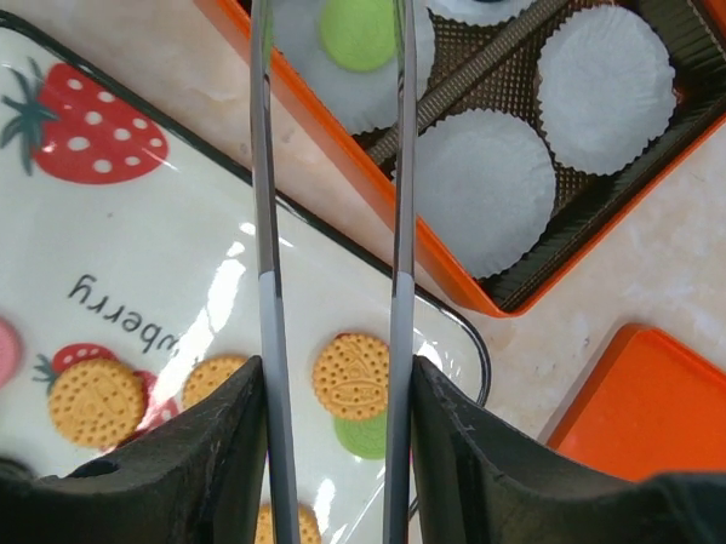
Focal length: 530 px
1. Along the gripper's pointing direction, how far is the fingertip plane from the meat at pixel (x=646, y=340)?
No meat in this image
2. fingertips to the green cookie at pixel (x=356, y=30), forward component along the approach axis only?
21.1 cm
